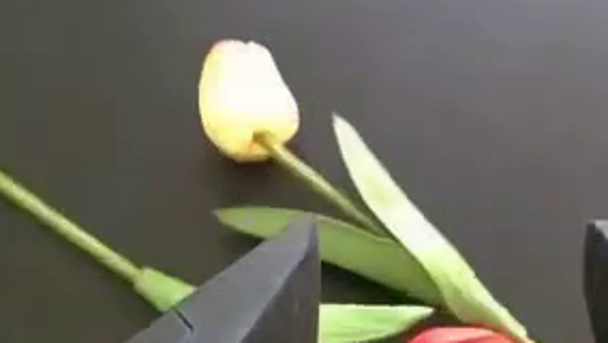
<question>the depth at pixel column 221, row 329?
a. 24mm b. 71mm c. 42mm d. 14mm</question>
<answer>b. 71mm</answer>
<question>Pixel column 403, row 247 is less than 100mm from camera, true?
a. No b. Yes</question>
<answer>a. No</answer>
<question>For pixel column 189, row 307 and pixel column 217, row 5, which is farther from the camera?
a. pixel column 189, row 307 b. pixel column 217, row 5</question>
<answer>b. pixel column 217, row 5</answer>
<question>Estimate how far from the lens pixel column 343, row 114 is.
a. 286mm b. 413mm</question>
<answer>a. 286mm</answer>
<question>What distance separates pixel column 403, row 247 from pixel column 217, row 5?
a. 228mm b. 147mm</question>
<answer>b. 147mm</answer>
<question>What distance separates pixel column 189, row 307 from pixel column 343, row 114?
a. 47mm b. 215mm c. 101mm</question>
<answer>b. 215mm</answer>
